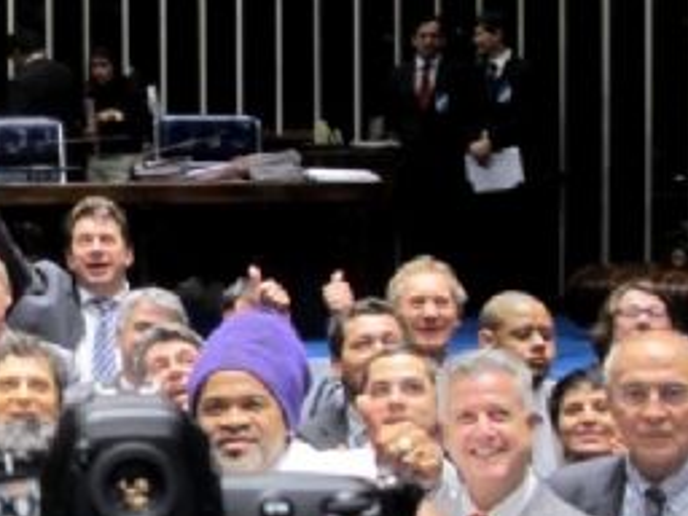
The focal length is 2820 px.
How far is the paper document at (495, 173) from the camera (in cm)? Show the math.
Edges: (466, 178), (524, 166)
Physical size ≈ 24.1 cm
Size in pixels = √((524 − 466)² + (178 − 166)²) = 59 px
Distance from the camera = focal length × physical size / size in pixels = 2820 × 24.1 / 59 = 1151.9 cm
